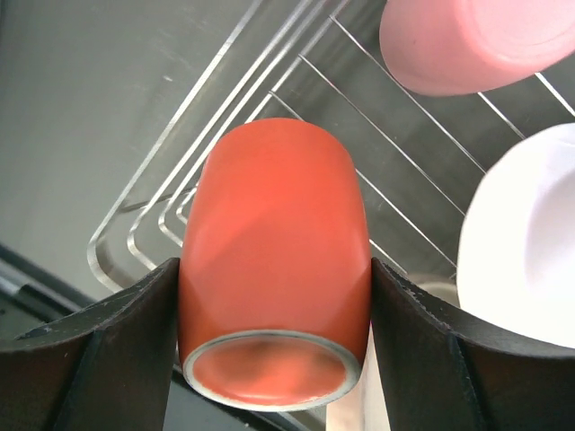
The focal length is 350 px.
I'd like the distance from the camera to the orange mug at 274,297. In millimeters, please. Approximately 104 millimeters.
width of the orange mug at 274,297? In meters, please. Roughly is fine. The orange mug at 274,297: about 0.07 meters.
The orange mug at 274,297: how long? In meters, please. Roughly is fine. Roughly 0.12 meters at its longest.
